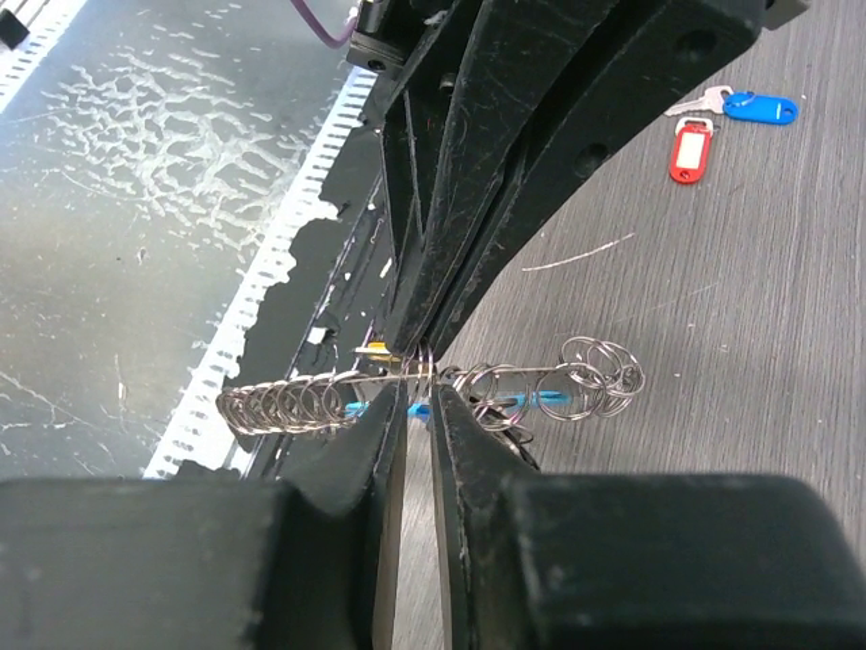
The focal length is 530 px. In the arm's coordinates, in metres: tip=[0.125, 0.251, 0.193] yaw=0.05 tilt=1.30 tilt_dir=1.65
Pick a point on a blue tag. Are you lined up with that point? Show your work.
Blue tag: at (750, 107)
Spot straight below the gripper: (456, 486)
Offset right in the image ≈ 0.222 m
Offset up in the image ≈ 0.258 m
Image right, in the arm's axes = (cos(yaw), sin(yaw)) = (cos(0.05), sin(0.05)) = (0.999, 0.050)
Image up, in the arm's axes = (-sin(yaw), cos(yaw)) = (-0.050, 0.999)
Move = offset right × image right + offset up × image up = 0.222 × (0.999, 0.050) + 0.258 × (-0.050, 0.999) = (0.209, 0.269) m
New position = tip + move = (0.125, 0.251) + (0.209, 0.269) = (0.334, 0.520) m
Length of the move = √(0.209² + 0.269²) = 0.341 m
Lined up (within 0.02 m)? 0.341 ≥ 0.02, so no
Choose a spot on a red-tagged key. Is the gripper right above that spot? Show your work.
Red-tagged key: at (693, 129)
Spot straight below the gripper: (456, 486)
Offset right in the image ≈ 0.179 m
Offset up in the image ≈ 0.242 m
Image right, in the arm's axes = (cos(yaw), sin(yaw)) = (cos(0.05), sin(0.05)) = (0.999, 0.050)
Image up, in the arm's axes = (-sin(yaw), cos(yaw)) = (-0.050, 0.999)
Move = offset right × image right + offset up × image up = 0.179 × (0.999, 0.050) + 0.242 × (-0.050, 0.999) = (0.167, 0.251) m
New position = tip + move = (0.125, 0.251) + (0.167, 0.251) = (0.292, 0.502) m
Length of the move = √(0.167² + 0.251²) = 0.301 m
Lined up (within 0.02 m)? 0.301 ≥ 0.02, so no
